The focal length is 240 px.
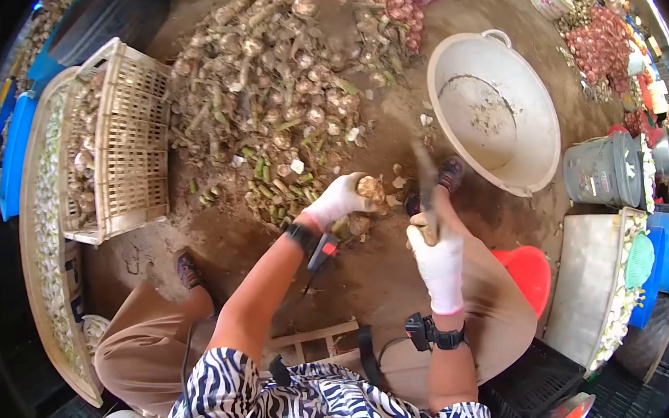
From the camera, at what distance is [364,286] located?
682 millimetres

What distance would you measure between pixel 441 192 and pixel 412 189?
0.341 feet

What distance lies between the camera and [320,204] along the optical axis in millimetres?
426

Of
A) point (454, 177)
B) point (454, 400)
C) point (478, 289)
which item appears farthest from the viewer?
point (454, 177)

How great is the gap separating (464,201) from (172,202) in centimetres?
94.4

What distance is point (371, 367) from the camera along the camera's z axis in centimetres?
41.8

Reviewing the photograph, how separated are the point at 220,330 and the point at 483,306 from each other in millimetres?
438

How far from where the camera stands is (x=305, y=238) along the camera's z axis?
413 millimetres

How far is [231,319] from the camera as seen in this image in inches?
11.68

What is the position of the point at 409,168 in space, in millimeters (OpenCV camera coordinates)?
(222, -123, 698)

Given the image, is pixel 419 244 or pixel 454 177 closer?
pixel 419 244

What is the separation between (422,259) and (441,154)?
1.693 feet

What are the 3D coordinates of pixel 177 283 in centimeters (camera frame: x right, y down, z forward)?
(-54.3, 25.2, 68.5)

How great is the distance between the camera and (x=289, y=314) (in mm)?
680

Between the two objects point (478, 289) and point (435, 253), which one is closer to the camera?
point (435, 253)

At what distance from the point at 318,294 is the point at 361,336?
0.628 ft

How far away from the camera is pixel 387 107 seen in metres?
0.69

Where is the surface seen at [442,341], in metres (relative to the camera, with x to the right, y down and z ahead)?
(0.163, 0.201, 0.303)

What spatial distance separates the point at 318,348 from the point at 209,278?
401mm

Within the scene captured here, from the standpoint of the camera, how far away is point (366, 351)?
47.2 cm

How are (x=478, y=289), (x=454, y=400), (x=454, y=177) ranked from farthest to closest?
(x=454, y=177)
(x=478, y=289)
(x=454, y=400)

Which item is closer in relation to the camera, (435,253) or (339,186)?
(435,253)

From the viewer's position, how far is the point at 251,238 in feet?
2.25
